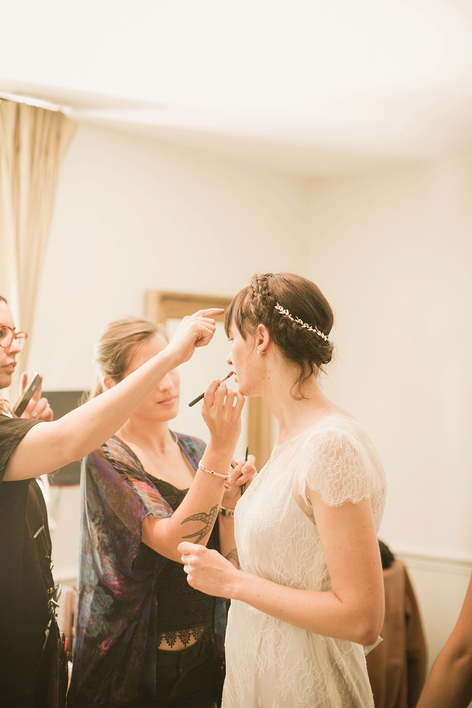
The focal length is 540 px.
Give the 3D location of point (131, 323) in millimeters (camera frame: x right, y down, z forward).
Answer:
(-294, -85, 1526)

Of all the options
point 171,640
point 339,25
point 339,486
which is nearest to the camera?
point 339,486

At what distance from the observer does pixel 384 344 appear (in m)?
3.03

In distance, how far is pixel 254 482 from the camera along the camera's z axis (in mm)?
1181

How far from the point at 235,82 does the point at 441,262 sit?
4.74 ft

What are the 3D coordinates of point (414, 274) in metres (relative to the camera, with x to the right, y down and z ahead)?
(0.96, -0.43, 2.93)

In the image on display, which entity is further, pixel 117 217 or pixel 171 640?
pixel 117 217

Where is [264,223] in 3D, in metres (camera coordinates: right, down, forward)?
(0.17, -0.75, 3.14)

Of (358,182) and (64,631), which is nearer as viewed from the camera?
(64,631)

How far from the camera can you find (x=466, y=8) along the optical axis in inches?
64.1

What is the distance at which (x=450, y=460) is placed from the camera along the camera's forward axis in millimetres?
2787

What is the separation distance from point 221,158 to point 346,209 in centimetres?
81

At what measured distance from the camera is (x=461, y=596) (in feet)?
8.75

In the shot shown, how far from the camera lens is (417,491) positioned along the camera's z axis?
2887 mm

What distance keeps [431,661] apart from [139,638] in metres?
2.04

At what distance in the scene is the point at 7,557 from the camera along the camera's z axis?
1245 mm

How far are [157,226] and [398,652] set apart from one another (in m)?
2.23

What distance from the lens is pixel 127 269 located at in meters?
2.62

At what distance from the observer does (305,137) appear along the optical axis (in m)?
2.58

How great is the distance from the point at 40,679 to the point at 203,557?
0.62 m

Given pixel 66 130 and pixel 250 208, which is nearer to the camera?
pixel 66 130

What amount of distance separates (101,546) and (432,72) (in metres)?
1.94

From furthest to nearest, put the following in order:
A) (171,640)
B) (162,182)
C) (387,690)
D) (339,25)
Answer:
(162,182) > (387,690) > (339,25) > (171,640)
